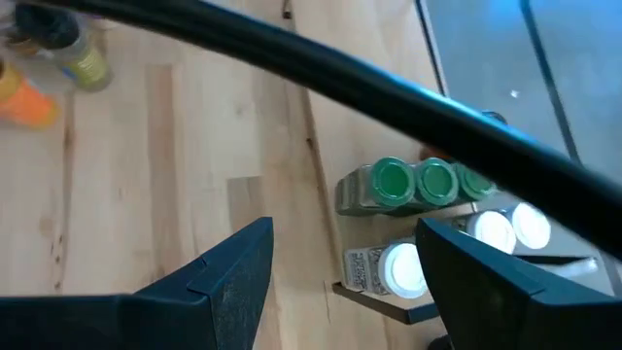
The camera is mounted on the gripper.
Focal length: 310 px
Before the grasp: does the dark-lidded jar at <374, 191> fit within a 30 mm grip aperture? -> nope
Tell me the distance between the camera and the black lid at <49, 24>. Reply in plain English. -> Along the camera's viewing axis, the black lid at <49, 24> is 283 mm out.
